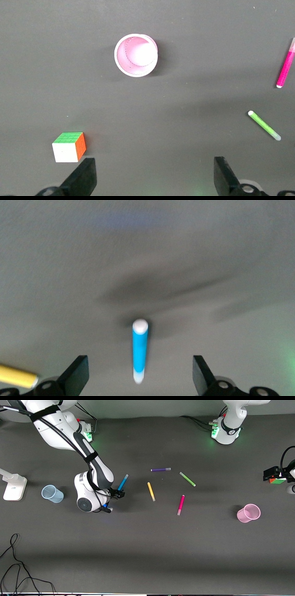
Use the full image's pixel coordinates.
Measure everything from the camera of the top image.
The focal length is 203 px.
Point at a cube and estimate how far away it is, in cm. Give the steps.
Pixel: (69, 147)
Edges: (52, 147), (86, 147)
Size in the image = 86 − 52 = 34 px
Actual size ≈ 8.9 cm
Depth = focal length × actual size ÷ size in the image = 203 × 8.9 ÷ 34 = 53.1 cm
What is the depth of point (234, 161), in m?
0.62
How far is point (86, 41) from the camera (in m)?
0.51
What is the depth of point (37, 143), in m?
0.59
